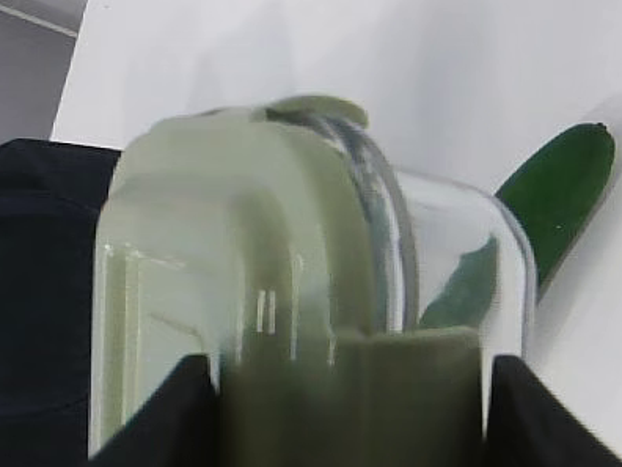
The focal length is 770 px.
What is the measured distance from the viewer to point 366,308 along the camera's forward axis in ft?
0.318

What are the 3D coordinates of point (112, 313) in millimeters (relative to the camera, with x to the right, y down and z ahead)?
(-39, 16, 154)

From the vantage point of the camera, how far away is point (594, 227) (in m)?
0.354

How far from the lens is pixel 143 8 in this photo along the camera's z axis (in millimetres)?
792

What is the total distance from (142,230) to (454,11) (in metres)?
0.357

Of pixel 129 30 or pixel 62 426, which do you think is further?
pixel 129 30

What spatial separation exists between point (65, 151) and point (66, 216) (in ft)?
0.136

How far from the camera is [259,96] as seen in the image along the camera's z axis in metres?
0.596

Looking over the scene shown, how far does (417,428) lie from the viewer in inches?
3.83

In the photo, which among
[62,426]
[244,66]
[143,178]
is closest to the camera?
[143,178]

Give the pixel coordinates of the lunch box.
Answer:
(307, 354)

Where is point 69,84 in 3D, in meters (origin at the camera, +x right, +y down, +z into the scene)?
(-0.276, -0.171, 0.909)

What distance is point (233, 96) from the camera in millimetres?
627

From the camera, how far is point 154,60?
2.456ft

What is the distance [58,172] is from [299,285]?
0.358 meters

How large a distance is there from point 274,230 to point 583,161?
0.874 feet

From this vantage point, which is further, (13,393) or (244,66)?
(244,66)

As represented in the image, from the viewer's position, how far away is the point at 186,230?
12.4 centimetres
